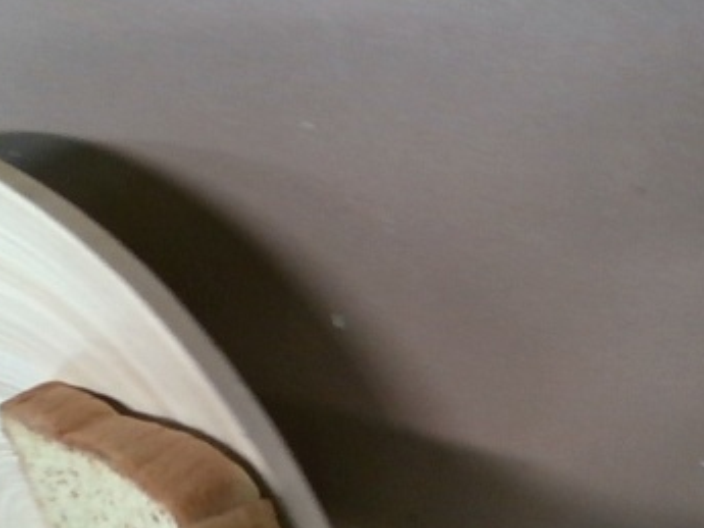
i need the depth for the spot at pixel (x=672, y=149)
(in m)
About 0.146 m.
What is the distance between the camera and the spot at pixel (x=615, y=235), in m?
About 0.154 m.
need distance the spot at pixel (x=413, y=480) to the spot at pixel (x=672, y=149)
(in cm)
About 9.6 cm.
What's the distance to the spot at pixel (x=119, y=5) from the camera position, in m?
About 0.196 m.
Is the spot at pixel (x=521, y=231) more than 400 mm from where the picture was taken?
No.
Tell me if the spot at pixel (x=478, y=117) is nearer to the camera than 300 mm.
Yes.
